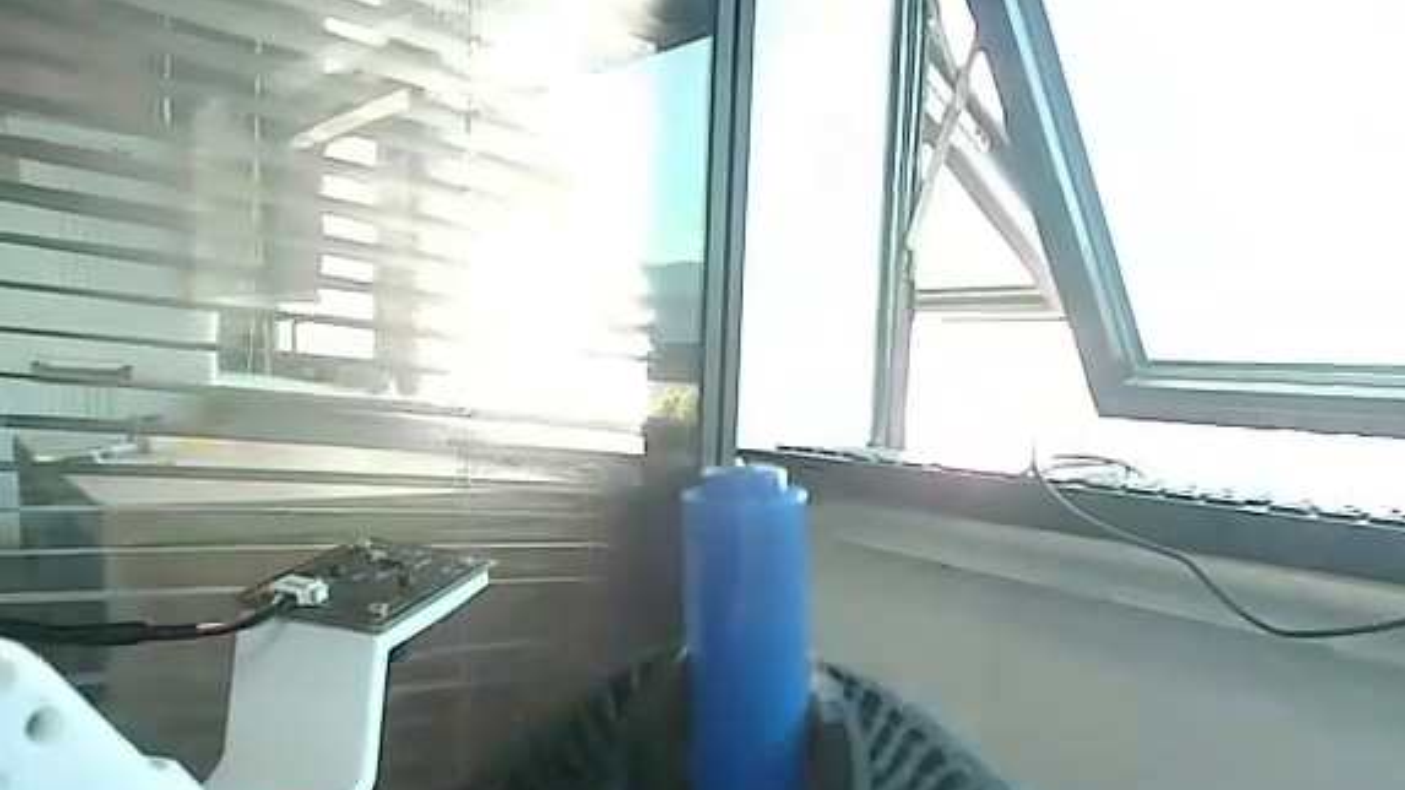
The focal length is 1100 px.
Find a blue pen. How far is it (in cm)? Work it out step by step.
Pixel: (744, 516)
Edge pixels: (692, 761), (805, 759)
Size in pixels = √((805 − 692)² + (761 − 759)²) = 113 px
Physical size ≈ 1.2 cm
Depth = focal length × physical size / size in pixels = 1100 × 1.2 / 113 = 11.7 cm
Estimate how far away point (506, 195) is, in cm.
67.4
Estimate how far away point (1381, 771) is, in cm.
44.9
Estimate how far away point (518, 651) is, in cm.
69.9
